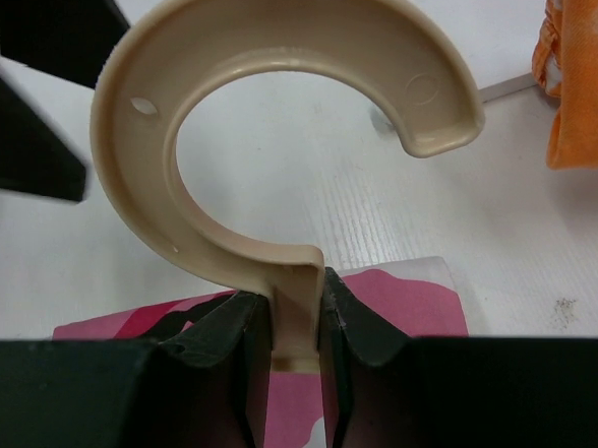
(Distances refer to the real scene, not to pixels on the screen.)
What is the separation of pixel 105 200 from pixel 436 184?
0.909 ft

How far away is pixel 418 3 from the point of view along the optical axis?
0.364 metres

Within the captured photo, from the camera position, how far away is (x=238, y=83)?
366 mm

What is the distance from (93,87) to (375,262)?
0.678 feet

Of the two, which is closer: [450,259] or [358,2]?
[358,2]

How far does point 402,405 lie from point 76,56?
0.200 meters

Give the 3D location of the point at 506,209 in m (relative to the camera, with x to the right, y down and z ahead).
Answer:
(0.149, -0.010, 0.287)

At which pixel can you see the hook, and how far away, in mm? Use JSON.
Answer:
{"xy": [135, 139], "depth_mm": 86}

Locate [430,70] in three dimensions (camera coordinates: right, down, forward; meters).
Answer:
(0.027, -0.031, 0.081)

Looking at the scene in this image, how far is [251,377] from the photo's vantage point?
74 millimetres

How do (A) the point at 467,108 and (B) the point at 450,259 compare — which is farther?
(B) the point at 450,259

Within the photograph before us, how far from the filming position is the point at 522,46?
12.78 inches

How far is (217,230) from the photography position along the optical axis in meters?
0.102

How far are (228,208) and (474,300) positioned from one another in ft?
0.638

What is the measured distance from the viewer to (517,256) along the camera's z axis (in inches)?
10.85

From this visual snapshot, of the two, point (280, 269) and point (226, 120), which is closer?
point (280, 269)

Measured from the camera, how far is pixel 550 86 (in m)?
0.285

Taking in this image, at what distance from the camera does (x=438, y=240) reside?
0.288 meters
